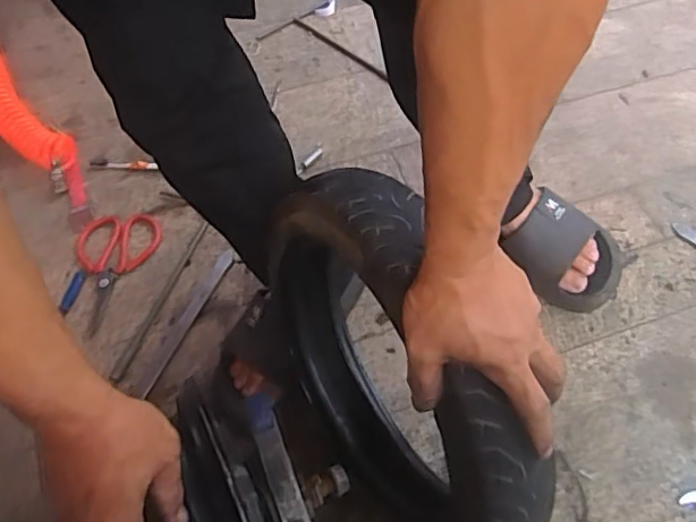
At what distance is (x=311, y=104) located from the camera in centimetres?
106.1

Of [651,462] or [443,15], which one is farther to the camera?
[651,462]

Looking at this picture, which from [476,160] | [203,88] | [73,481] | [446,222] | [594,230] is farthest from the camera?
[594,230]

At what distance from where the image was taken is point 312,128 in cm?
103.0

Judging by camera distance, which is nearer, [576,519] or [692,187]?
[576,519]

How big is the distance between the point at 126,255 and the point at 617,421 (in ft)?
2.129

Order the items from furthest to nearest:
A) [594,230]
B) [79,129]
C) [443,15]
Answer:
[79,129] > [594,230] > [443,15]

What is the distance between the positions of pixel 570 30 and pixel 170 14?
1.203ft

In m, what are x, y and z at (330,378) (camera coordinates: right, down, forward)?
(-0.015, 0.119, 0.698)

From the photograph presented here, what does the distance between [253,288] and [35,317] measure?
50.7 centimetres

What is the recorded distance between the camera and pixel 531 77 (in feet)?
0.906

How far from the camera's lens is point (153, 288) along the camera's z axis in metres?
0.866

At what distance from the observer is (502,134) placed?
1.007 feet

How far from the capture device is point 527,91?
28.3 cm

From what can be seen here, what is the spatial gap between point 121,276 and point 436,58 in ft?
2.219

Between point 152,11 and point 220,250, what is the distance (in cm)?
42.0

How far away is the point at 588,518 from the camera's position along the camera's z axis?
0.672 metres

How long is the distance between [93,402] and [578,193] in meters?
0.720

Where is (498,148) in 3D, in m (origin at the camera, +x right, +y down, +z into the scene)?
(0.076, -0.057, 0.315)

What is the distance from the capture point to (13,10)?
4.024 ft

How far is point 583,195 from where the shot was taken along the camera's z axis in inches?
35.28

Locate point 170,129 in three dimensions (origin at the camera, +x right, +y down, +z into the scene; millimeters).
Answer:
(-149, -114, 555)

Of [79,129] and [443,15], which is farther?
[79,129]
